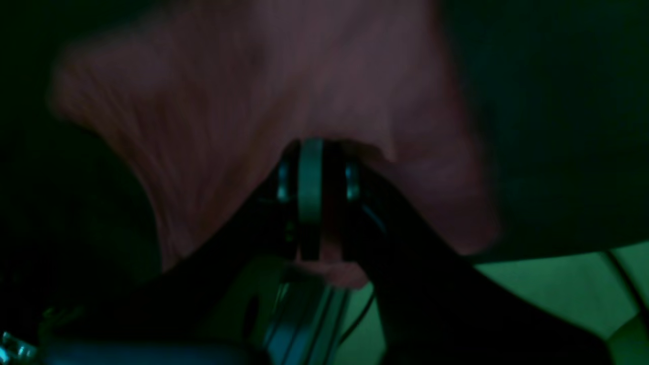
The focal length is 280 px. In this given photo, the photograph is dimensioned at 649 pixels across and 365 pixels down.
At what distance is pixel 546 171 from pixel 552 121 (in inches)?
1.03

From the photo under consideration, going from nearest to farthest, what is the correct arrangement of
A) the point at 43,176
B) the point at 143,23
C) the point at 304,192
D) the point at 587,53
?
1. the point at 304,192
2. the point at 587,53
3. the point at 143,23
4. the point at 43,176

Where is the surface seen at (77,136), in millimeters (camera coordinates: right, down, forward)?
(-209, -39, 233)

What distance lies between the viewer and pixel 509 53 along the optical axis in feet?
0.428

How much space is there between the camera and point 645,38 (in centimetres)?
11.5

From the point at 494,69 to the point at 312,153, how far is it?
0.354 feet

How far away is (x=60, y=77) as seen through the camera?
0.691 ft

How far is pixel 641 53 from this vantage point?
0.385 feet

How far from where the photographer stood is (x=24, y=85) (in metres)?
0.227

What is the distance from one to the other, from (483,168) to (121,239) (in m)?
0.320

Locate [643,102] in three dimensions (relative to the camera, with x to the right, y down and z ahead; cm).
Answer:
(14.5, -3.7, 12.3)

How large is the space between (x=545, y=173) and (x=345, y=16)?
13.3 cm

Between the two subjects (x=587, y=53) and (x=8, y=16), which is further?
(x=8, y=16)

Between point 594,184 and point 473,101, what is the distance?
0.076m

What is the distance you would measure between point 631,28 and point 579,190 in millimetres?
76

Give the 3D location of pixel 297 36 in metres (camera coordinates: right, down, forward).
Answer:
(-0.015, -0.079, 0.151)

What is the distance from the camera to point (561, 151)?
140 millimetres

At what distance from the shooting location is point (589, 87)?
127 mm

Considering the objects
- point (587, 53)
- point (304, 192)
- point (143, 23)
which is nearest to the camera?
point (304, 192)

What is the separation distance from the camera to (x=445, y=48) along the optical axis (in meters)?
0.136

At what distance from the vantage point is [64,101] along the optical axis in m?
0.218

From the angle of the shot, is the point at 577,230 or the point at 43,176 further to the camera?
the point at 43,176

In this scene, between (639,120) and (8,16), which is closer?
(639,120)
